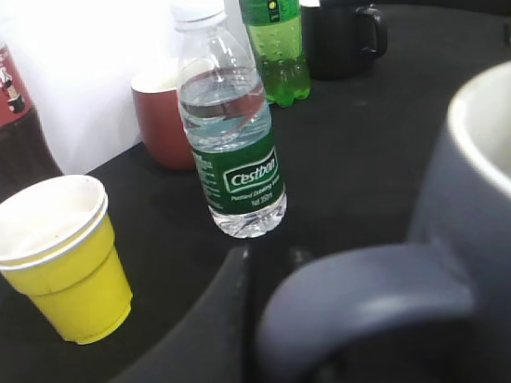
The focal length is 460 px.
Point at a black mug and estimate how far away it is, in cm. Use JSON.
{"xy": [345, 37], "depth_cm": 47.4}
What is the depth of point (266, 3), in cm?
41.9
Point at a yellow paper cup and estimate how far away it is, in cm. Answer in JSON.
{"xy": [59, 258], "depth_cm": 22.9}
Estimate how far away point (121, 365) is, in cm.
24.7
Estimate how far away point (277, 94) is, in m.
0.465
